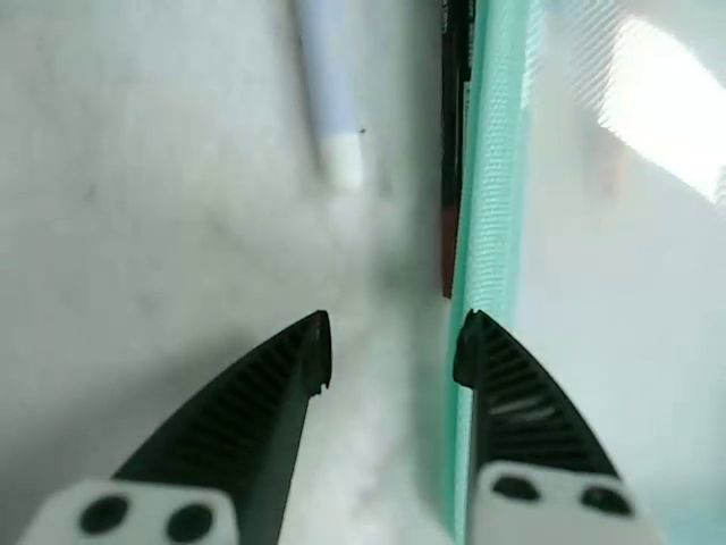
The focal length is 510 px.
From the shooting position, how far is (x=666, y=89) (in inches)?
7.34

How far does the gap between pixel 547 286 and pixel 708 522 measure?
119 millimetres

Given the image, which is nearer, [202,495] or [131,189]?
[202,495]

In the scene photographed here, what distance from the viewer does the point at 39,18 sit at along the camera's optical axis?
13.7 cm

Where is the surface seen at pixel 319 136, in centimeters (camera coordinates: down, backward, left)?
(-4.1, -15.5, 1.6)

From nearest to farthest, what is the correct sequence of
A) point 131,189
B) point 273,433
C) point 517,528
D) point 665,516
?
point 517,528, point 273,433, point 131,189, point 665,516

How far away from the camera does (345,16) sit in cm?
15.6

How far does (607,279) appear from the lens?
183 mm

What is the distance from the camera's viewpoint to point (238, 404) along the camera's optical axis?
0.102 metres

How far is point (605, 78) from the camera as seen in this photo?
18.2cm

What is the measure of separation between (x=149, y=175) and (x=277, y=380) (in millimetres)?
74

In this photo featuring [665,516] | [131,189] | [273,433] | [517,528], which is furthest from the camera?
[665,516]

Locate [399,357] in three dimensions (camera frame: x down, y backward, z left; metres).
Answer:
(0.028, -0.170, -0.009)

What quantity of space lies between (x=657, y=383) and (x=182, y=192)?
179 mm

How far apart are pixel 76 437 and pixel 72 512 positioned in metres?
0.083

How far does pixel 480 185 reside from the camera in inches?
6.13

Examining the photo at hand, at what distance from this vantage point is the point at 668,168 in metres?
0.186

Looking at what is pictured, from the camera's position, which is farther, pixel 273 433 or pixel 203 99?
pixel 203 99

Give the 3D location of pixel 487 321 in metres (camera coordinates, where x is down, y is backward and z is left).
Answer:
(0.012, -0.126, -0.028)

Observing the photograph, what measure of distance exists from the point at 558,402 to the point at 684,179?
0.131m

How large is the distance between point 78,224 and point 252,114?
0.057m

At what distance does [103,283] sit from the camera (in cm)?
14.4
